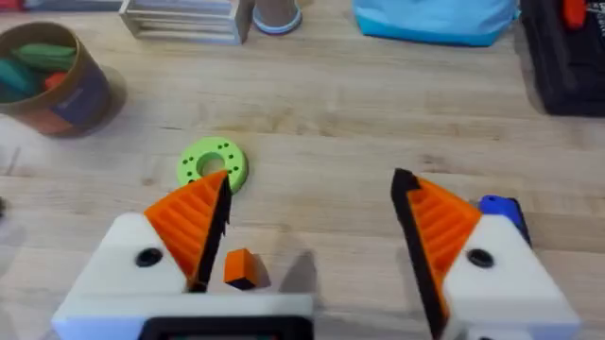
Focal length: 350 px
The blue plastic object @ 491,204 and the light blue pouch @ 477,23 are 27.4 cm apart.
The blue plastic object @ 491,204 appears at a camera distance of 40.4 cm.
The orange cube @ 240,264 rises 5.3 cm from the table.
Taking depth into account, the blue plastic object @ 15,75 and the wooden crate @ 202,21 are 25.7 cm apart.
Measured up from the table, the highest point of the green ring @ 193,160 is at 2.1 cm.
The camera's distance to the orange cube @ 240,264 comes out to 36.9 cm.
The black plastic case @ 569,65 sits 44.8 cm from the camera.
